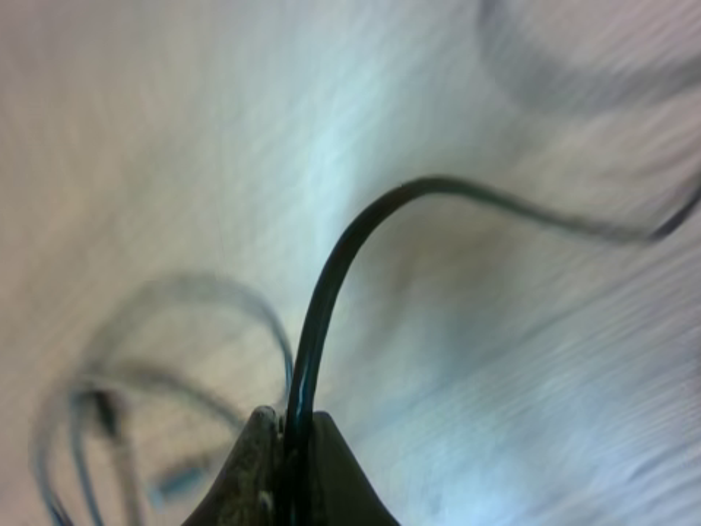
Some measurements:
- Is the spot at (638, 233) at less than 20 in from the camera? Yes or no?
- Yes
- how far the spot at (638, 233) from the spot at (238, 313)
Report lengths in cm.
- 21.0 cm
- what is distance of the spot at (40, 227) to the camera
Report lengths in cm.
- 27.1 cm
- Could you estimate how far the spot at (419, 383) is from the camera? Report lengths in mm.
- 267 mm
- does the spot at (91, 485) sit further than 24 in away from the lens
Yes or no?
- No
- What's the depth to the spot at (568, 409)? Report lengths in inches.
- 10.4 in
